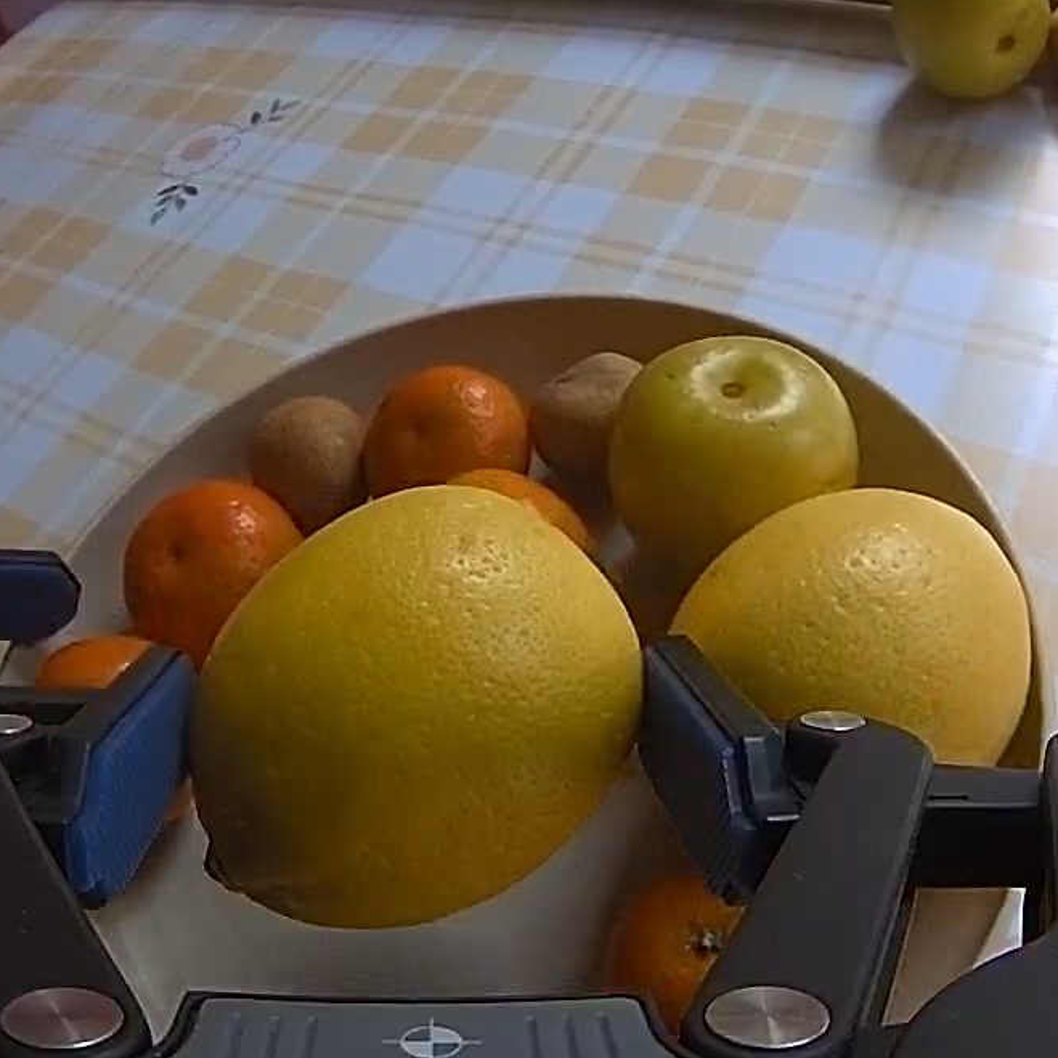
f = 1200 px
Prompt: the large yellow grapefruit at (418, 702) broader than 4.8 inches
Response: no

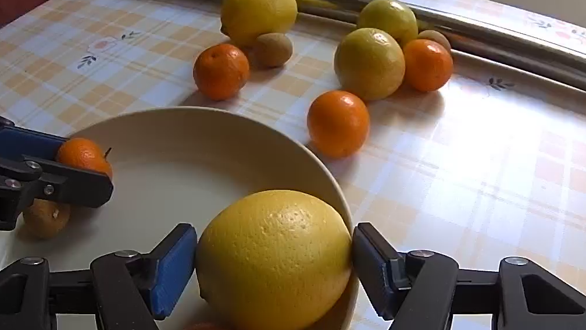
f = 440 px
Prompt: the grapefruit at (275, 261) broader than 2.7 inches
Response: no

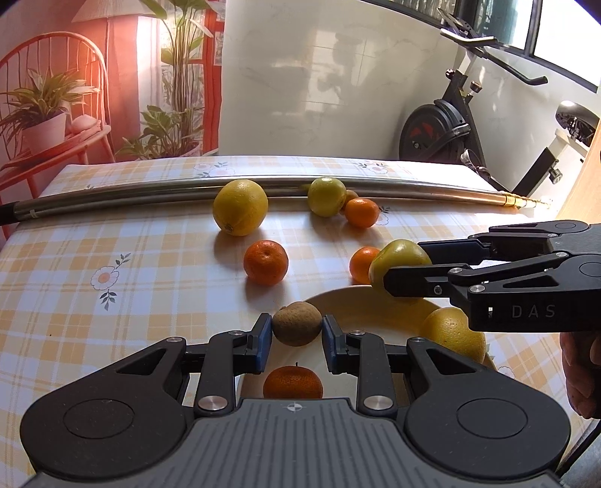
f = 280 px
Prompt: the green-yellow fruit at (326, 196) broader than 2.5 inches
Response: no

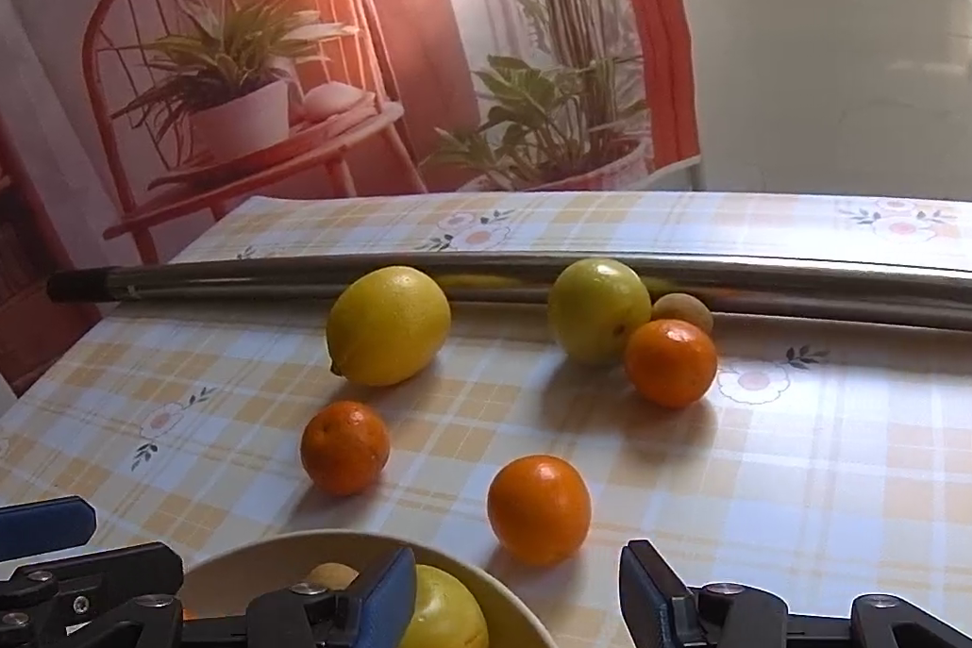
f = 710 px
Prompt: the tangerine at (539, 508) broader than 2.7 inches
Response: no

